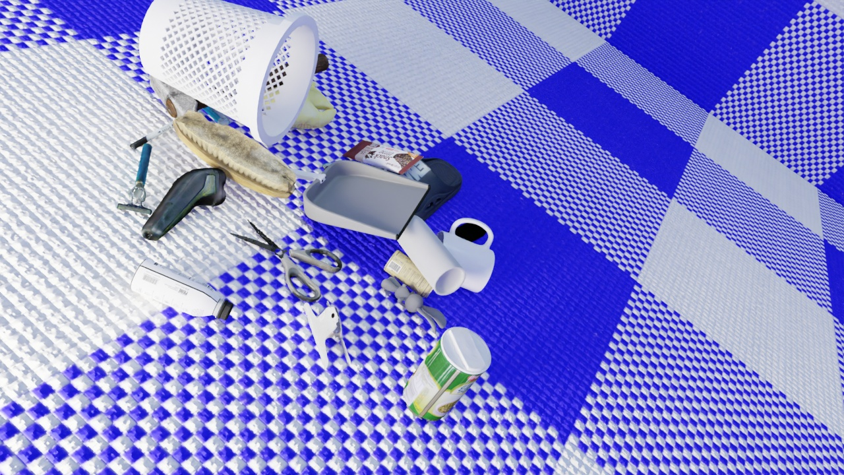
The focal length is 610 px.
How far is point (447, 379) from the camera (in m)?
0.73
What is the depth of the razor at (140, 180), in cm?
84.0
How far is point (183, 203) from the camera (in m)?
0.80
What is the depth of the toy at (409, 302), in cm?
89.4
